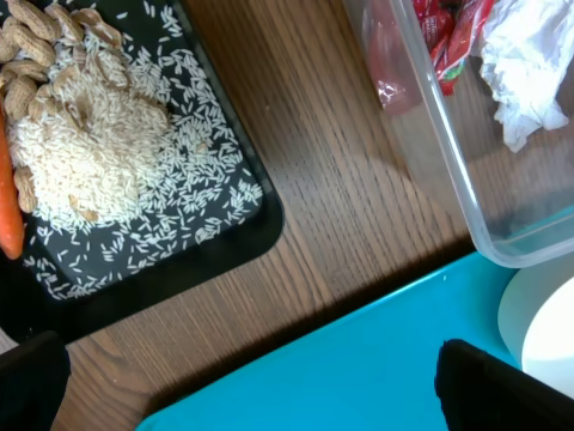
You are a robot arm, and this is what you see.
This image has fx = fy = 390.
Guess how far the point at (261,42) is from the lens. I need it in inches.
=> 8.9 inches.
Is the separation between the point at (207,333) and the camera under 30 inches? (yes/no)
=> Yes.
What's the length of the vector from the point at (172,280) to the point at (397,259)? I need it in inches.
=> 6.2 inches.
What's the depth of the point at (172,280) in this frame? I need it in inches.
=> 9.9 inches.
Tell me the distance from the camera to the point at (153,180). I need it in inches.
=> 9.4 inches.
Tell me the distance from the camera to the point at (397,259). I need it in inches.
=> 11.1 inches.
